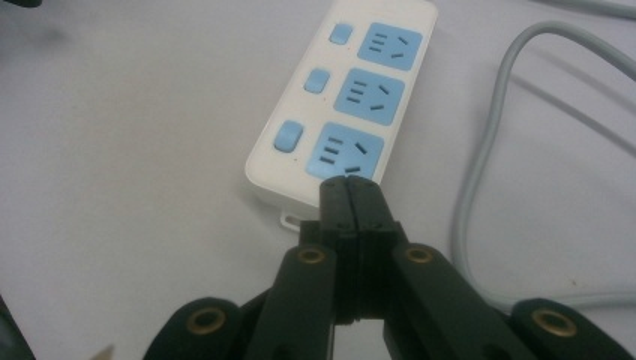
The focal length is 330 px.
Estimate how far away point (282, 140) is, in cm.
17.5
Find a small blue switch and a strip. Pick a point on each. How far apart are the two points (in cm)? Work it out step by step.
Small blue switch: pixel (290, 135), depth ≈ 17.6 cm
Strip: pixel (341, 98), depth ≈ 18.7 cm
Gap across the image ≈ 3.7 cm
Depth gap = 18.7 - 17.6 = 1.1 cm
Straight-line distance = √(gap across the image² + depth gap²) = √(3.7² + 1.1²) = 3.9 cm
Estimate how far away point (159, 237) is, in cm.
18.5
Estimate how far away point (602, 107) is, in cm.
21.5
